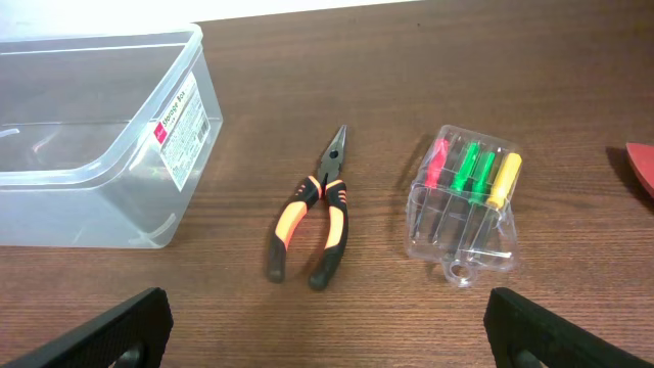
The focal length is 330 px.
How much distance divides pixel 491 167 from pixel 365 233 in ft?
0.400

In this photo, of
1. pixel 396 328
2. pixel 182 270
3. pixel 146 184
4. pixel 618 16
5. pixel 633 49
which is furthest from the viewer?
pixel 618 16

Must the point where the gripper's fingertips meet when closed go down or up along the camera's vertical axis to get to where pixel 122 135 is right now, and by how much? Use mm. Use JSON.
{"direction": "up", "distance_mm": 64}

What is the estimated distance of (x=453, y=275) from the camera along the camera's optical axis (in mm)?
227

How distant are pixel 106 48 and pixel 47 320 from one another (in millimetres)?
243

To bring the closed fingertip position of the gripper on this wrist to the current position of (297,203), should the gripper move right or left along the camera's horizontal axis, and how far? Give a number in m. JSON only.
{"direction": "left", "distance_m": 0.020}

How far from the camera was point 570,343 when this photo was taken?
0.207ft

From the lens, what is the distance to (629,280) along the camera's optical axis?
0.698ft

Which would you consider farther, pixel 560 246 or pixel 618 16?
pixel 618 16

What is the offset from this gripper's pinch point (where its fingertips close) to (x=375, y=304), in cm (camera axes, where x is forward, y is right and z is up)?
(12.5, 3.4, -4.6)

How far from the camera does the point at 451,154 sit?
304 mm

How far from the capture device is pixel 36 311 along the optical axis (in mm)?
240

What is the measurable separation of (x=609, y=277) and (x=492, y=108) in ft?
0.608

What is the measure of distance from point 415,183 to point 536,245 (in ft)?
0.319

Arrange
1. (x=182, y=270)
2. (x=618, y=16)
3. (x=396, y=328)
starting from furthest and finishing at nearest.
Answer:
(x=618, y=16), (x=182, y=270), (x=396, y=328)

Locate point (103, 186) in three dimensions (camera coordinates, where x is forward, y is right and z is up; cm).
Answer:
(19.7, -13.2, -0.2)

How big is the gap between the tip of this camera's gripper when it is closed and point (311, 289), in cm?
14.2

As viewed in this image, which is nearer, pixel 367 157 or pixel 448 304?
pixel 448 304

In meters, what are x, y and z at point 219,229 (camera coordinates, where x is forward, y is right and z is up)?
(0.272, -0.086, -0.038)

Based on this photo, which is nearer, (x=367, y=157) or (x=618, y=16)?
(x=367, y=157)

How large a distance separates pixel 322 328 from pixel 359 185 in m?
0.123

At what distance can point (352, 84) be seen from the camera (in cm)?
39.3

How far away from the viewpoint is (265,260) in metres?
0.249

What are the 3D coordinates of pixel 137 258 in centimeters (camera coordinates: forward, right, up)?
(26.2, -14.9, -6.0)

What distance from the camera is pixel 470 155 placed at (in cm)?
28.5

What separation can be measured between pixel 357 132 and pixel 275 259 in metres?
0.160

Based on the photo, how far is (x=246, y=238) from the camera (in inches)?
10.37
